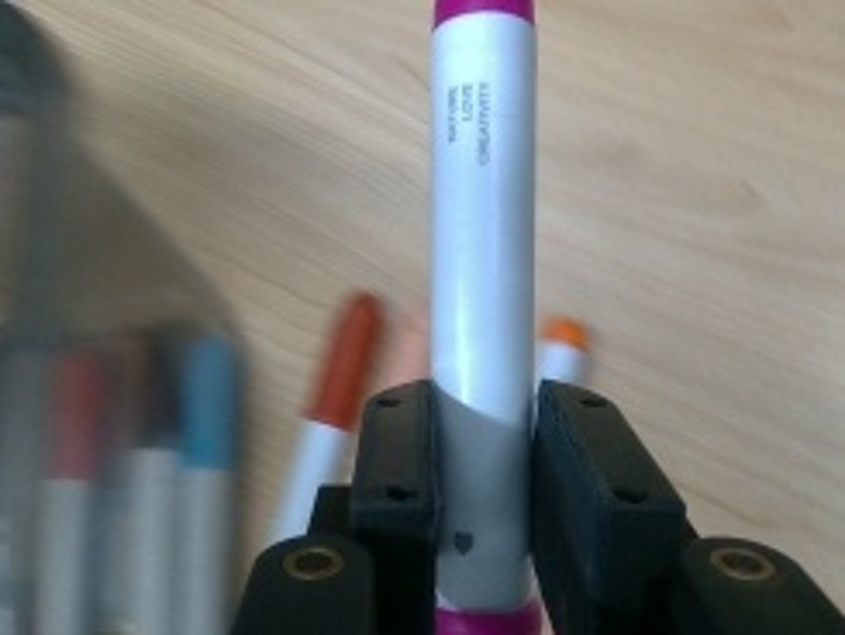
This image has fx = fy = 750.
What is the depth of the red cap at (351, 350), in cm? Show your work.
Physical span ≈ 4.6 cm
Endpoints: (330, 422), (369, 293)
Span in the image = sqrt((369 - 330)^2 + (422 - 293)^2) = 135 px
Depth = focal length * physical span / span in the image = 750 * 4.6 / 135 = 25.6 cm
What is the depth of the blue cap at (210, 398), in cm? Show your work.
Physical span ≈ 4.5 cm
Endpoints: (210, 336), (210, 467)
Span in the image = 467 - 336 = 131 px
Depth = focal length * physical span / span in the image = 750 * 4.5 / 131 = 25.8 cm
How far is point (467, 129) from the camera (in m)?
0.100
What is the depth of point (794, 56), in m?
0.250
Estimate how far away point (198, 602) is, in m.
0.242
